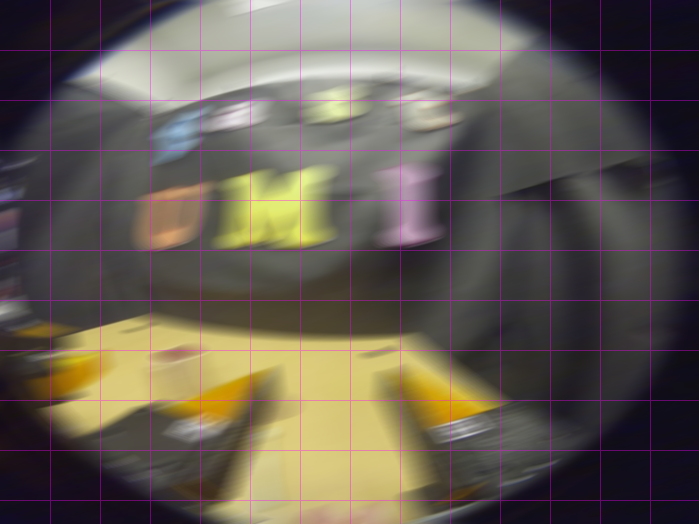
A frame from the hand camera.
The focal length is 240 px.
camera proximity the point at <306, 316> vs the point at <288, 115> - The point at <306, 316>.
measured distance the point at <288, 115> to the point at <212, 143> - 394 mm.
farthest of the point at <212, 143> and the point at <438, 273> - The point at <212, 143>.
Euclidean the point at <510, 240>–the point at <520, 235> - 50 mm.
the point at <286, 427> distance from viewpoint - 271 mm.
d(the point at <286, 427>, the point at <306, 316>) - 480 mm.
